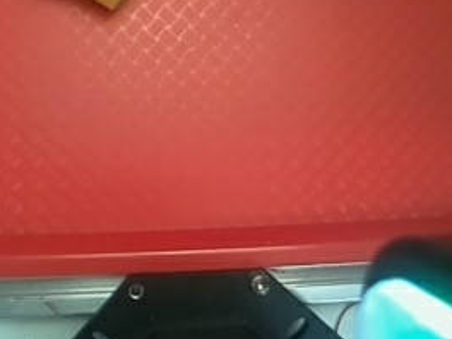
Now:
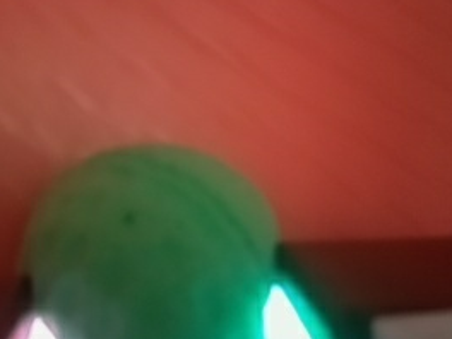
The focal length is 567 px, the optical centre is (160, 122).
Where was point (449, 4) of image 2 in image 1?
out of view
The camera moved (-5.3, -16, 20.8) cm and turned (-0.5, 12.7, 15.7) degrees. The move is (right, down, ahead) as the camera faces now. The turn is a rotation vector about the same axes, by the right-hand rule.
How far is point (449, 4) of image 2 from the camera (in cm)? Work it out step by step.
Same point in image 1: out of view, so can't triangulate
Depth ≈ 10.6 cm
